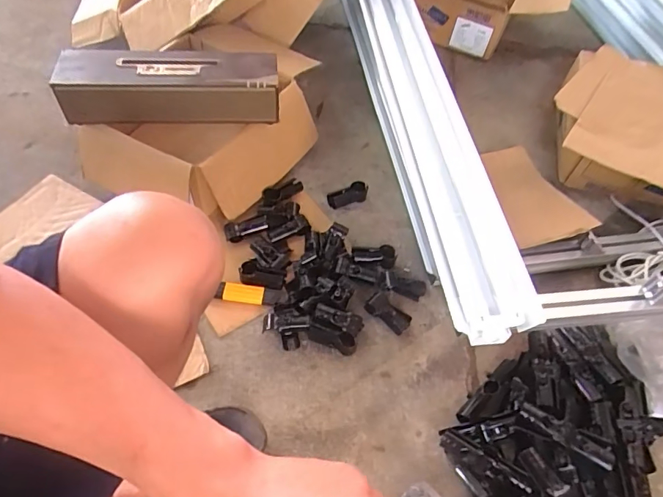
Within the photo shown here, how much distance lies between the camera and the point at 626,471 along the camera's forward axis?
68.2 centimetres

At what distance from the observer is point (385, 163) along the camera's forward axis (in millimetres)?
1093

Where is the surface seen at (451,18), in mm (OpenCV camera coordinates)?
(350, -671, 1367)

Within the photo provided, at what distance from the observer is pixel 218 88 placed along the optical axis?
0.844 meters

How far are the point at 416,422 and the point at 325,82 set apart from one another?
858mm

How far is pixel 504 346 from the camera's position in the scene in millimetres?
817

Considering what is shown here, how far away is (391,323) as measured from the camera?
2.648 ft

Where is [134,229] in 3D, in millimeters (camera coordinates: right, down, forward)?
(-155, -15, 369)

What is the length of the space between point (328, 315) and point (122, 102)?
52.9cm

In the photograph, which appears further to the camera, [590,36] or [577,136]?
[590,36]

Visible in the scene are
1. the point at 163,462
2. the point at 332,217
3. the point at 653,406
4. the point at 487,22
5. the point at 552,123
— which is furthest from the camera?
the point at 487,22

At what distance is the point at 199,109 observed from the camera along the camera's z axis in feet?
2.823

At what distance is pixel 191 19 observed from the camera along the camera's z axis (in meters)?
1.066

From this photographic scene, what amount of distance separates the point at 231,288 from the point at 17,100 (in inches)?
30.73

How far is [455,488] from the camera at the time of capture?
676 millimetres

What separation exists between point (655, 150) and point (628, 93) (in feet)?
0.571

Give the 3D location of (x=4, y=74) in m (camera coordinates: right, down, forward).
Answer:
(-0.830, -0.442, 1.190)

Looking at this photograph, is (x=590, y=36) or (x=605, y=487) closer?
(x=605, y=487)

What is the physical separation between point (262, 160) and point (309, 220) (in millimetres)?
151

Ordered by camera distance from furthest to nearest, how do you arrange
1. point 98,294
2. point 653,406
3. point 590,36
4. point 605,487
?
point 590,36, point 653,406, point 605,487, point 98,294

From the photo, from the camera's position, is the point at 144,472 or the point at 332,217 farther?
the point at 332,217

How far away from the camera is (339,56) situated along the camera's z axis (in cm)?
125.9

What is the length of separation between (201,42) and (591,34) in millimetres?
1231
